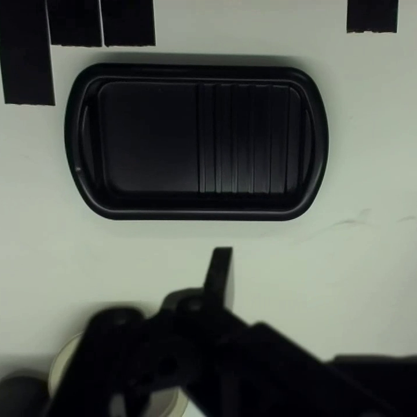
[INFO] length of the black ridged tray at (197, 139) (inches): 10
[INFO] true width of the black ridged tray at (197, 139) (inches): 6
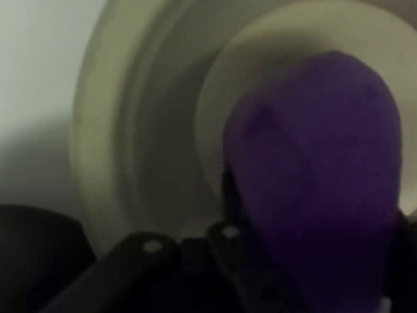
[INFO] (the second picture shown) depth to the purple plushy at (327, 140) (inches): 5
